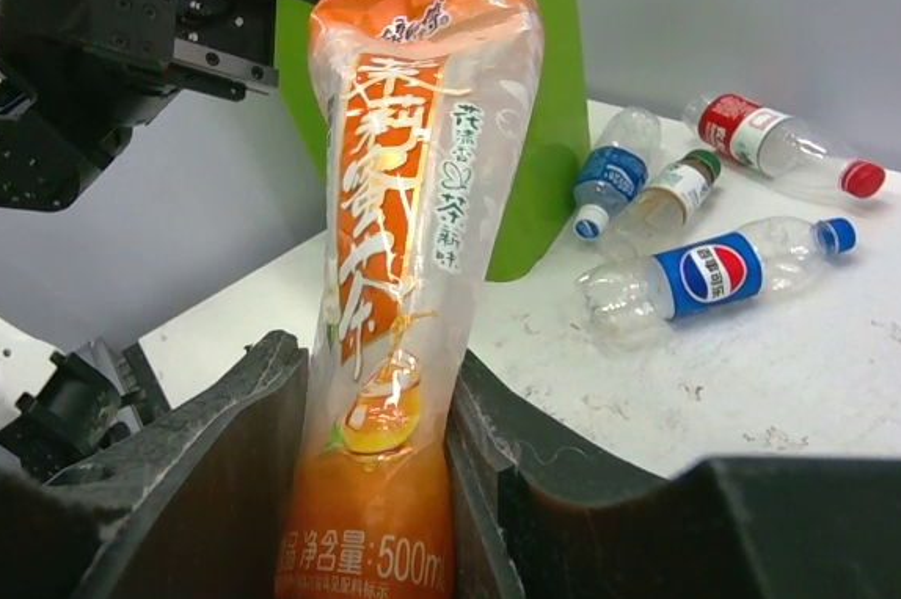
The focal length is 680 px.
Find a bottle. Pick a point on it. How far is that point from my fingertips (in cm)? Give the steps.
Where the fingertips would meet: pixel (362, 349), depth ≈ 14.9 cm
Bottle: pixel (809, 163), depth ≈ 65.6 cm
Forward = object depth - fingertip depth = 65.6 - 14.9 = 50.7 cm
Right of the fingertips ≈ 42.3 cm
Down from the fingertips ≈ -11.7 cm
Total distance = √(forward² + right² + down²) = √(50.7² + 42.3² + (-11.7)²) = 67.1 cm
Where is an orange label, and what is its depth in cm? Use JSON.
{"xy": [397, 85], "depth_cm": 14.1}
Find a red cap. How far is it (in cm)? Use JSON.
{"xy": [864, 173], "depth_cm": 60.6}
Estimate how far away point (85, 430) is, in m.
0.534
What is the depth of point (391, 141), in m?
0.132
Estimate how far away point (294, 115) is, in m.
0.703
